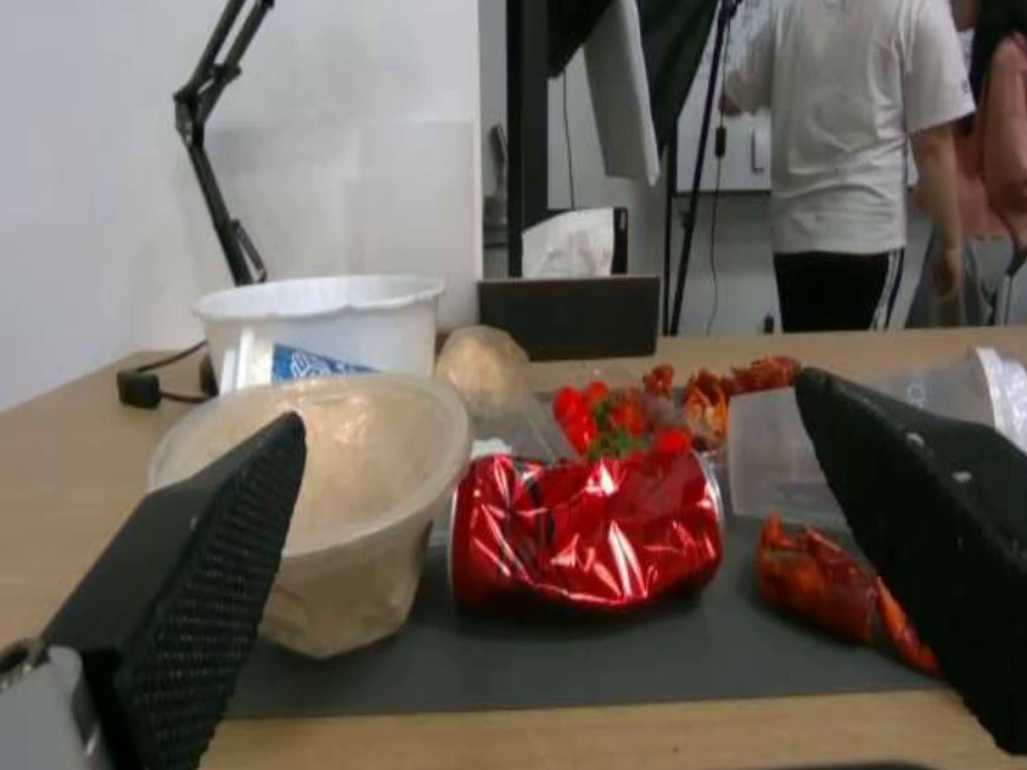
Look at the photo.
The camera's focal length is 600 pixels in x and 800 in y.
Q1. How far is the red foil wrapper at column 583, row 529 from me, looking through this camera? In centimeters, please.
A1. The red foil wrapper at column 583, row 529 sits about 29.6 centimeters away.

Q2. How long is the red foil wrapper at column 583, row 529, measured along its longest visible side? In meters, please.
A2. Around 0.128 meters long.

